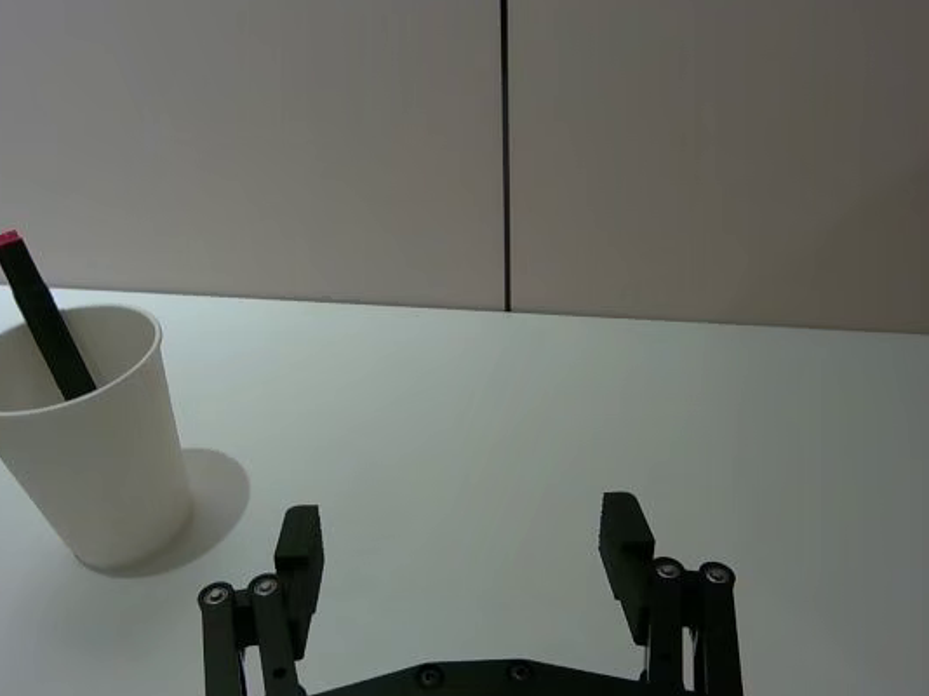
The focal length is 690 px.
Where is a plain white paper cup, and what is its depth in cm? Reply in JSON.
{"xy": [96, 461], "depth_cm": 30.1}
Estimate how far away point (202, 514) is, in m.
0.38
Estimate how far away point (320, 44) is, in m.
0.45
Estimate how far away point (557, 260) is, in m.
0.50
